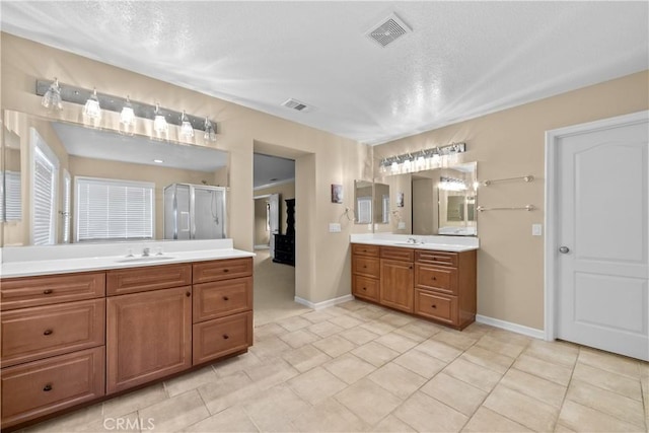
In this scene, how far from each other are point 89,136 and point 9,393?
176cm

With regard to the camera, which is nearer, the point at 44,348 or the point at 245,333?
the point at 44,348

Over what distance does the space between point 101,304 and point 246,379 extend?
44.1 inches

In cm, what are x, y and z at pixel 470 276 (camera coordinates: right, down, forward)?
(166, 68, 314)

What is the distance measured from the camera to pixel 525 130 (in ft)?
9.55

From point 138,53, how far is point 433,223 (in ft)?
11.8

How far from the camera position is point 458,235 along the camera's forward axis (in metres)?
3.46

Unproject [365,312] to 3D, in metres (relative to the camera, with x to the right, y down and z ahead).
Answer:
(0.54, 1.26, 3.59)

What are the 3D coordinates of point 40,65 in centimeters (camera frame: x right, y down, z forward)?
(-205, -109, 199)

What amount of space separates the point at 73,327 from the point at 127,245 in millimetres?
745

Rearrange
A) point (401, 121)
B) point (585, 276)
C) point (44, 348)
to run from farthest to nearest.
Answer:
point (401, 121) > point (585, 276) > point (44, 348)

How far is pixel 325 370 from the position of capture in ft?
7.24

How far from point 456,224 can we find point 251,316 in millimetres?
2664

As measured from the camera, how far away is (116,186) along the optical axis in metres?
2.30

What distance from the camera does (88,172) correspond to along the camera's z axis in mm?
2188

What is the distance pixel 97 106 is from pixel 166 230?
1.10 meters

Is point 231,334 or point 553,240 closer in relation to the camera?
point 231,334

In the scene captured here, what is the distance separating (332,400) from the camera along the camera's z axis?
6.08 feet

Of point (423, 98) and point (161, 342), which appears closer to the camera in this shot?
point (161, 342)

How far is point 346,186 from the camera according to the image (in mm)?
4184

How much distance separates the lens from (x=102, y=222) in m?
2.23

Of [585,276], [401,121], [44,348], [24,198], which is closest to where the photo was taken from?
[44,348]

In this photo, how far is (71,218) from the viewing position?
6.94ft
